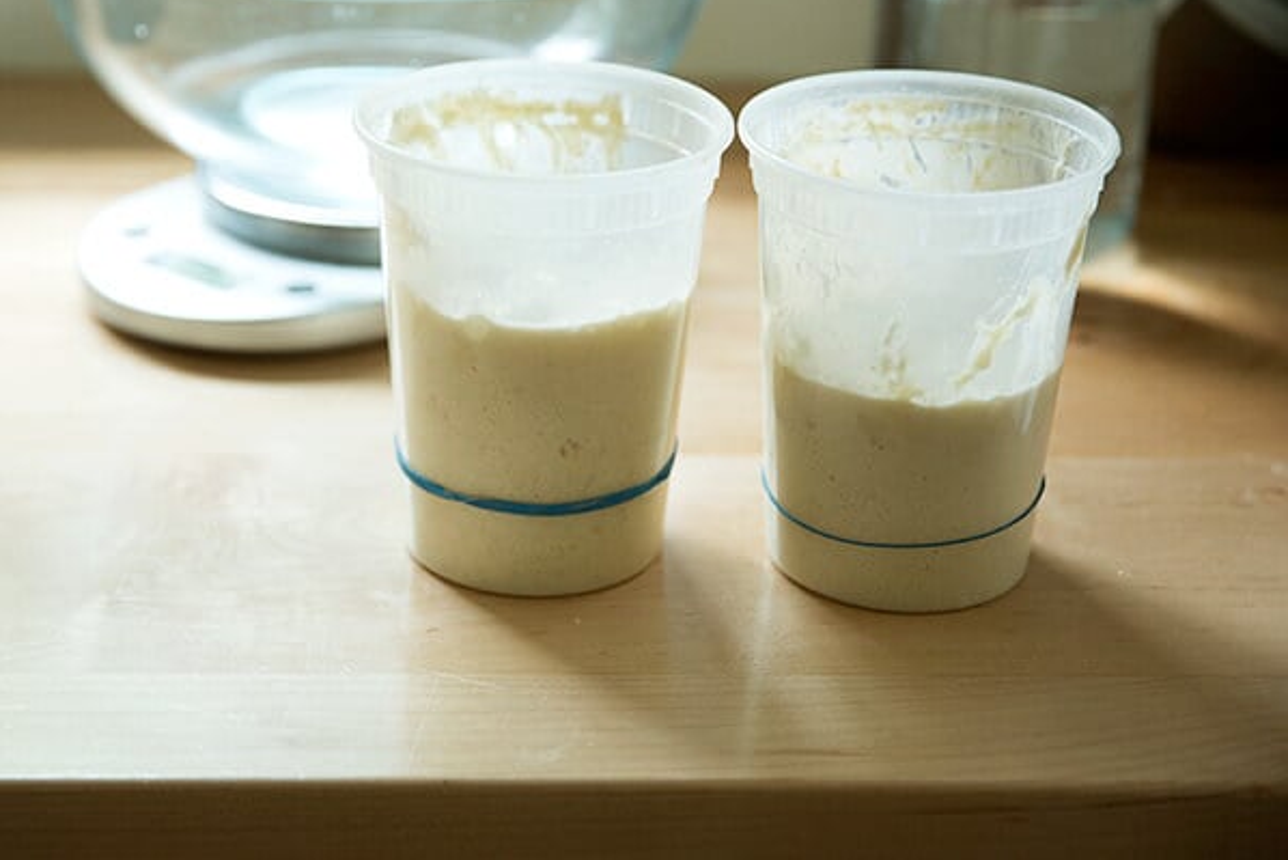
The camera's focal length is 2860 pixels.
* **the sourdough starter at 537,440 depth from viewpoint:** 35 inches
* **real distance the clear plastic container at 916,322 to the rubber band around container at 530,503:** 5 inches
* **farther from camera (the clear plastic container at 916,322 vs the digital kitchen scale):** The digital kitchen scale
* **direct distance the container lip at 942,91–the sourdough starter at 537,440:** 7 inches
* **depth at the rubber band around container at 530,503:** 35 inches
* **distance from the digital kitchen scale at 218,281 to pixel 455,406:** 9 inches
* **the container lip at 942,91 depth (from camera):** 37 inches
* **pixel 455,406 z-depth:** 35 inches
